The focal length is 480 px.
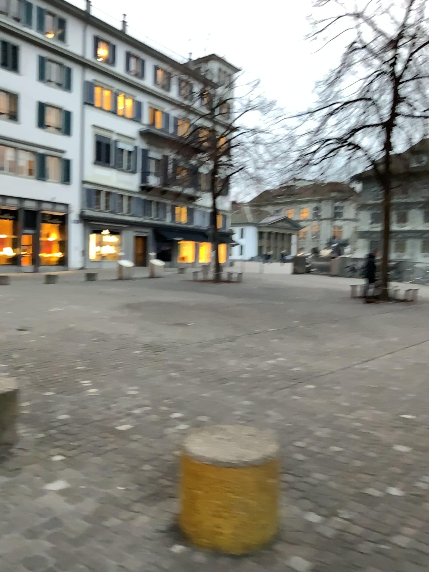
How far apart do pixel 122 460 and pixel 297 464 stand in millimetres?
1126

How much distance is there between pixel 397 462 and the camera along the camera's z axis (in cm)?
316

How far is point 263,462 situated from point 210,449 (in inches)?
11.8

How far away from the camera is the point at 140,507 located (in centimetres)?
252

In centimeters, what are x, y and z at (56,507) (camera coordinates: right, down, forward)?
(-83, 119, 250)

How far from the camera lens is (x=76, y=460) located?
10.00ft

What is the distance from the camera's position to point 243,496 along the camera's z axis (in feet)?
6.74

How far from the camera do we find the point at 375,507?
8.46 ft

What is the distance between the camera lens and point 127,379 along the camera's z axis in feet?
16.0

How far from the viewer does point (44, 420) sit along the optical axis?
12.1 feet

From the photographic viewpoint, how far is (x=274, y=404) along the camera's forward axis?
4.29m

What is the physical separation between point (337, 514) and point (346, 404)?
1.94 metres

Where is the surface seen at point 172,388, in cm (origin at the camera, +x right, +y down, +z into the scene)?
(-40, 106, 462)

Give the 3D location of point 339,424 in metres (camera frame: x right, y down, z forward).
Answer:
(1.01, 1.17, 3.84)

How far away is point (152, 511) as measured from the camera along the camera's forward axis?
8.13 feet
